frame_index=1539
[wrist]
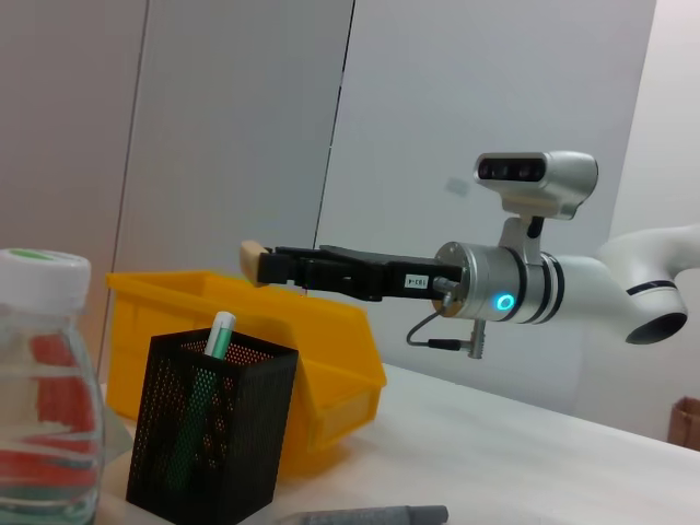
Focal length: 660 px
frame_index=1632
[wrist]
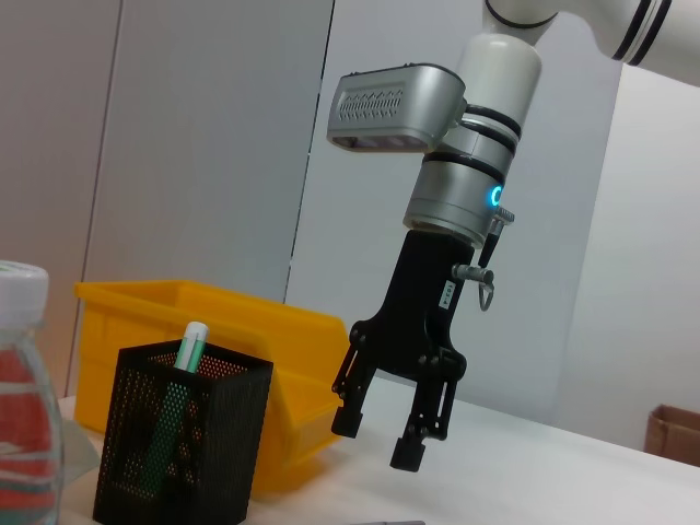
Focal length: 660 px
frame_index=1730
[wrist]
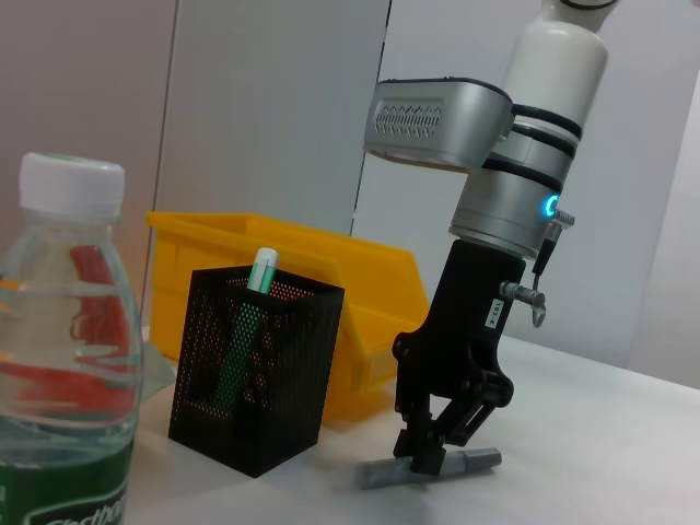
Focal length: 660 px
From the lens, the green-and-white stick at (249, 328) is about 38.8 centimetres away.
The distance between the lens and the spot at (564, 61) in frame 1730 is 37.9 centimetres.
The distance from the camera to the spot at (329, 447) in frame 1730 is 45.5 centimetres.
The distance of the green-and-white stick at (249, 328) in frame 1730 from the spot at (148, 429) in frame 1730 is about 11.1 centimetres.
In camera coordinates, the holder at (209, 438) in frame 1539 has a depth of 40.9 centimetres.
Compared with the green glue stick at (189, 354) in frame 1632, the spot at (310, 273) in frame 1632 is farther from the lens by 55.8 centimetres.
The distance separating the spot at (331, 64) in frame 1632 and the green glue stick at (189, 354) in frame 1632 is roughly 64.9 centimetres.
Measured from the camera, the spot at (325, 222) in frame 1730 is 93.5 centimetres away.
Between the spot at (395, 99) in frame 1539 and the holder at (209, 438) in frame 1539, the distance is 68.3 centimetres.
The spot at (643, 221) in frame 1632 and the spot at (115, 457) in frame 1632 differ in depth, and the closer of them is the spot at (115, 457) in frame 1632.
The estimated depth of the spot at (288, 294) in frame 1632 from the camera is 102.5 centimetres.
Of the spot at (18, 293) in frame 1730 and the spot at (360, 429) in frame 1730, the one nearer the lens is the spot at (18, 293) in frame 1730.
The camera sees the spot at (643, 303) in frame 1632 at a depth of 262.7 centimetres.
